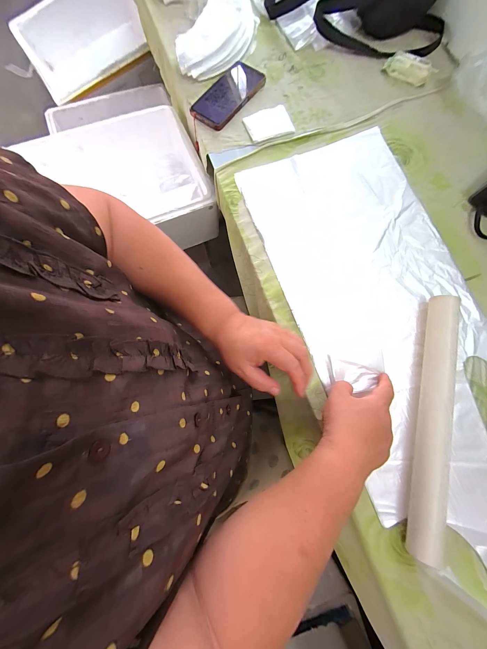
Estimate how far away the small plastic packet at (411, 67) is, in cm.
49.7
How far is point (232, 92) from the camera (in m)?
0.494
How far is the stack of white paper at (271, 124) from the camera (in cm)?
48.3
